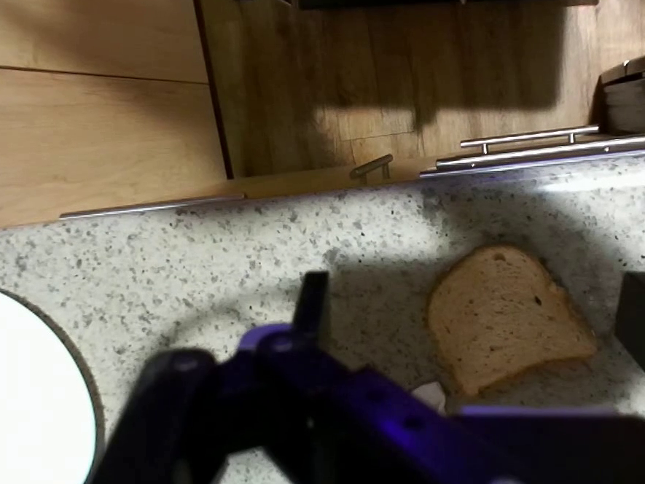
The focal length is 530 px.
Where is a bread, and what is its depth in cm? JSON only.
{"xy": [505, 325], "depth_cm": 34.9}
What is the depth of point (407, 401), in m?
0.090
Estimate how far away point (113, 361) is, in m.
0.454
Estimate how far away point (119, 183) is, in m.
0.913
